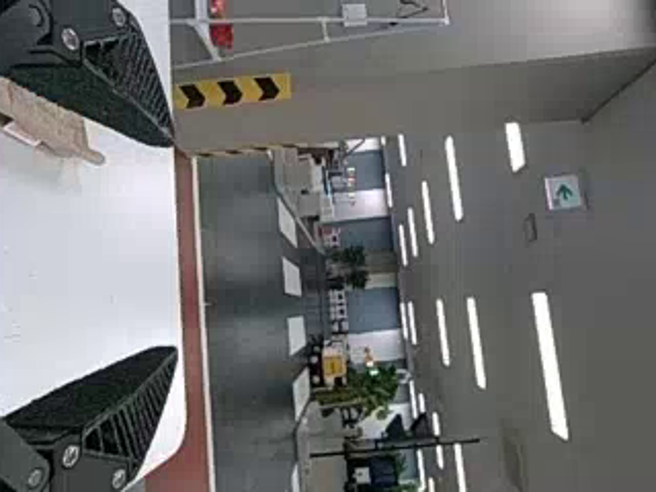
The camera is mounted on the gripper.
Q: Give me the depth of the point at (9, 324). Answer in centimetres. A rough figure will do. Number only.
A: 29
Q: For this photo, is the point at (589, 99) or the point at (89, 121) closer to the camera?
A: point at (89, 121)
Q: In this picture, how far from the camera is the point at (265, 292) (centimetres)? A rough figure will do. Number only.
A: 532
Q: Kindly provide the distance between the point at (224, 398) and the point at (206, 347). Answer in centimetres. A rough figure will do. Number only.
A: 55
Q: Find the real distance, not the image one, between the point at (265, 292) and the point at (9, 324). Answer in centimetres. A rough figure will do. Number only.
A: 509
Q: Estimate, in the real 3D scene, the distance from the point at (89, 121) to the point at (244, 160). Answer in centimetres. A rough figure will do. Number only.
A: 471
